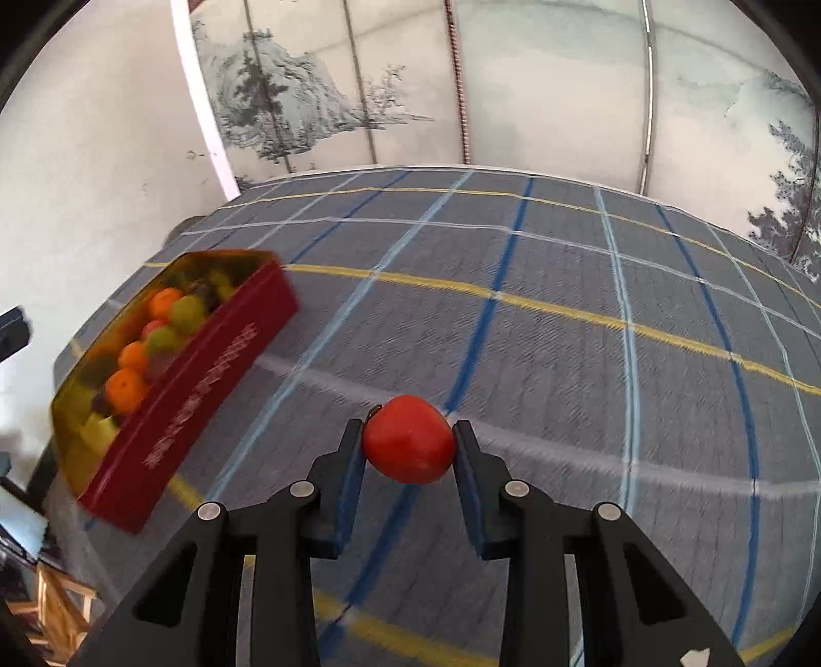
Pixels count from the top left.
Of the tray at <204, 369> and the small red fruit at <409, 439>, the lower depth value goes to the small red fruit.
